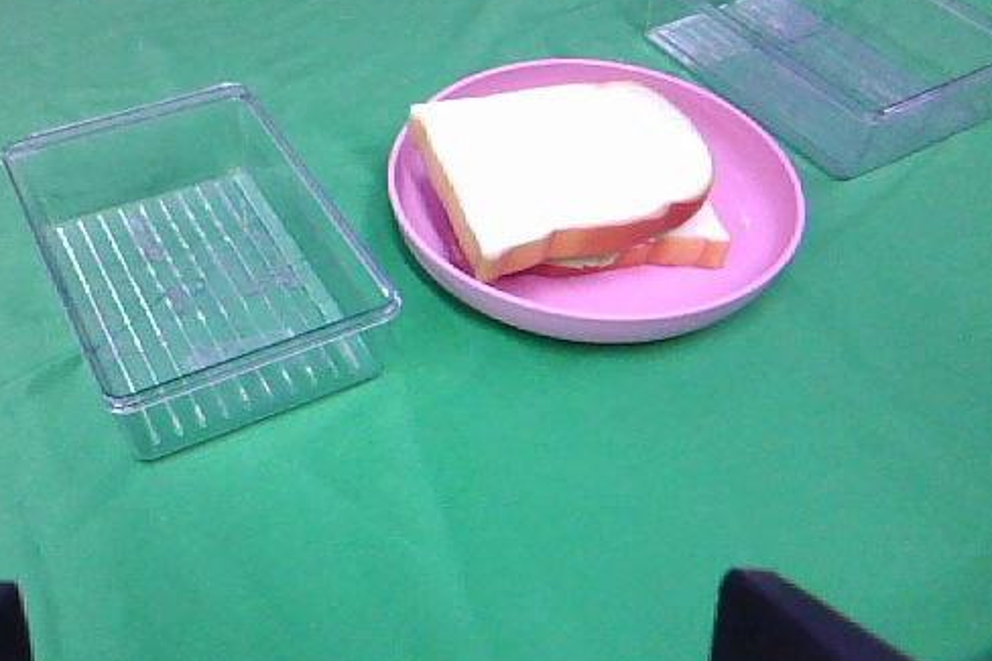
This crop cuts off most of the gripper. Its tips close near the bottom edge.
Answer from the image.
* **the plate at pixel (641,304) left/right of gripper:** right
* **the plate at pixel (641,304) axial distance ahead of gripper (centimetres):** 37.5
